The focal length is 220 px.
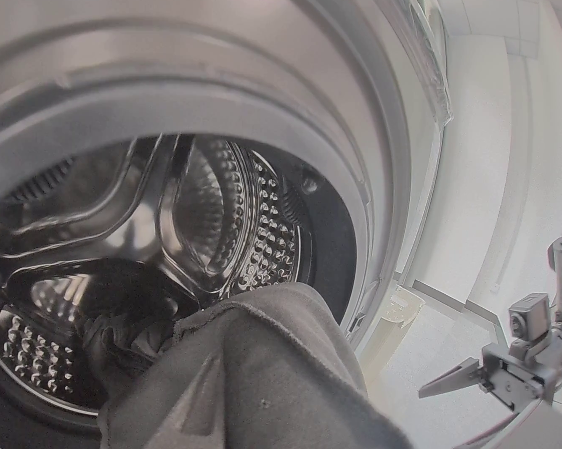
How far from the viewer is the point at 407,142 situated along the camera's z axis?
0.17m

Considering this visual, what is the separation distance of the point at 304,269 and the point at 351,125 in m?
0.16

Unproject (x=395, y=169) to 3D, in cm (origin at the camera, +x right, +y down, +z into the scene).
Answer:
(9.6, -4.5, 17.5)

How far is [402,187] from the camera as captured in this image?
0.20m

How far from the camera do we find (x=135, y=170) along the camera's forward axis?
283 millimetres

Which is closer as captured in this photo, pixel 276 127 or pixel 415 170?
pixel 276 127

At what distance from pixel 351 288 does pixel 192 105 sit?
18.4 centimetres

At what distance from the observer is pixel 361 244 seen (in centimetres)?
17.1

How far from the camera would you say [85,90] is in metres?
0.04

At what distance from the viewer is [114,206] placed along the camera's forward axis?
26.3 centimetres

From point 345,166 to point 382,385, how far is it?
3.156 feet

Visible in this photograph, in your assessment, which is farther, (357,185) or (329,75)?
(357,185)

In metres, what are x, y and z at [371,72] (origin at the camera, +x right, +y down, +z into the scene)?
(0.058, -0.090, 0.116)

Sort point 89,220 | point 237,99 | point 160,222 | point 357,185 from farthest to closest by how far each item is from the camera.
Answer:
1. point 160,222
2. point 89,220
3. point 357,185
4. point 237,99

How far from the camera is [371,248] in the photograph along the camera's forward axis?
19.8 cm

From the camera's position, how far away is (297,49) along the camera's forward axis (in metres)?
0.08

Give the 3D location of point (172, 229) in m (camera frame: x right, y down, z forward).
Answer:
(-0.187, 0.008, 0.349)

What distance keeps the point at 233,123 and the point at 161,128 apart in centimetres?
2.5

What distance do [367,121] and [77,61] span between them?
14.3 centimetres

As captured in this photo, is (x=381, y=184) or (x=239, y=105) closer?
(x=239, y=105)

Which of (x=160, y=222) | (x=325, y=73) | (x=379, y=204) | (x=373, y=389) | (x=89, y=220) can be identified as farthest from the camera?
(x=373, y=389)

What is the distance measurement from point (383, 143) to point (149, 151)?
12.53 inches

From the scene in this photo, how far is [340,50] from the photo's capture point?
0.311 feet
